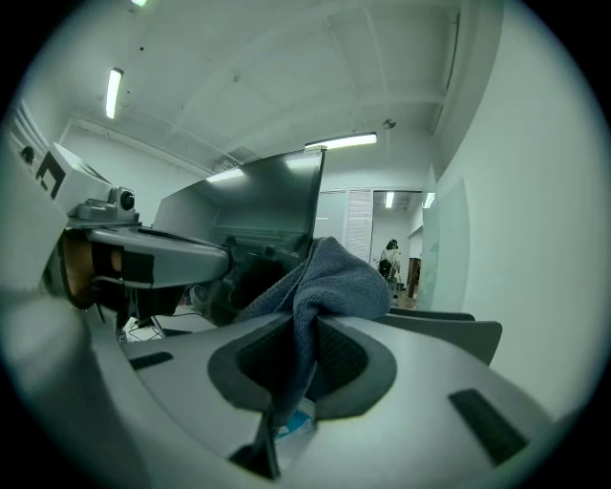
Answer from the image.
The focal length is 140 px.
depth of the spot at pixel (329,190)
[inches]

About 112 inches.

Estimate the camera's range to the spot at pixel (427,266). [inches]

About 67 inches.

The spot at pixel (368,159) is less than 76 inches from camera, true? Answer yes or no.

No.

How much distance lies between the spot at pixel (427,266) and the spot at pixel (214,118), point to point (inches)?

About 187 inches.

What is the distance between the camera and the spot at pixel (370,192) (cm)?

About 248 centimetres.

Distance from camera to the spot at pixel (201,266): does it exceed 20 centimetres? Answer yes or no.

No.

